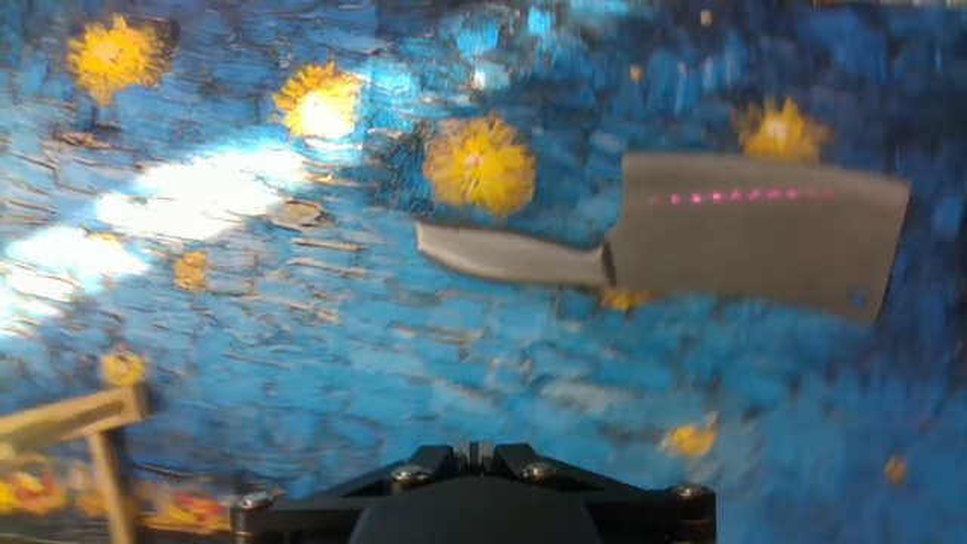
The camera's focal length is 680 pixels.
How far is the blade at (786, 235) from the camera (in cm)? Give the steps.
True size ≈ 16.6 cm
Endpoints: (620, 212), (894, 250)
Apparent size = √((894 - 620)² + (250 - 212)²) = 277 px
Distance = focal length · true size / apparent size = 680 · 16.6 / 277 = 40.8 cm
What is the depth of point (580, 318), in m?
0.417
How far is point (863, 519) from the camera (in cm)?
41.6
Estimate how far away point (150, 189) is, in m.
0.419
